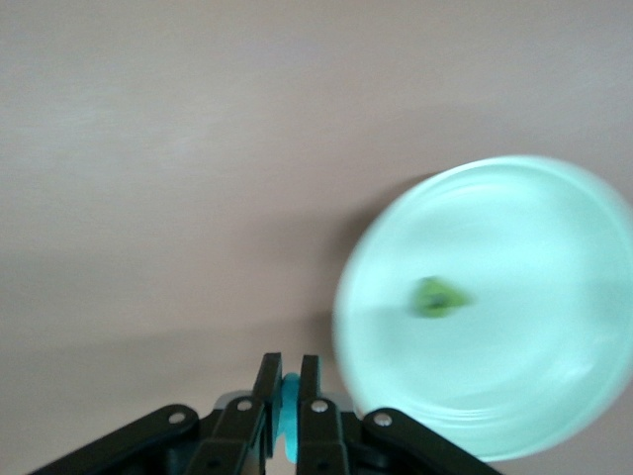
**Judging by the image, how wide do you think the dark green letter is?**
Somewhere near 3 centimeters.

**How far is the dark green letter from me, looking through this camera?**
Roughly 25 centimeters from the viewpoint.

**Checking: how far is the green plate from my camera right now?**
Around 27 centimeters.

